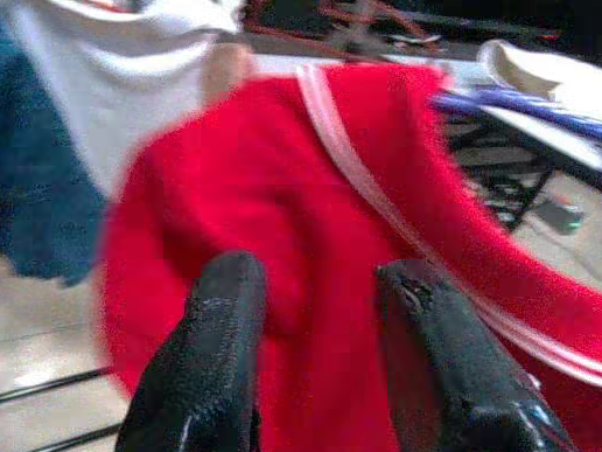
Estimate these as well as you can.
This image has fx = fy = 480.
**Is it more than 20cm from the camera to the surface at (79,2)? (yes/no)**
yes

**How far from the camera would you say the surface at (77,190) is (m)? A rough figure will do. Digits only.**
0.54

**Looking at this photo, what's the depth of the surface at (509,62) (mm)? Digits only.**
797

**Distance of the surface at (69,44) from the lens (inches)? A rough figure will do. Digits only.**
22

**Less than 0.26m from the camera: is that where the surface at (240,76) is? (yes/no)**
no

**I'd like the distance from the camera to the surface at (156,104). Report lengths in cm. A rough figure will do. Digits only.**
57

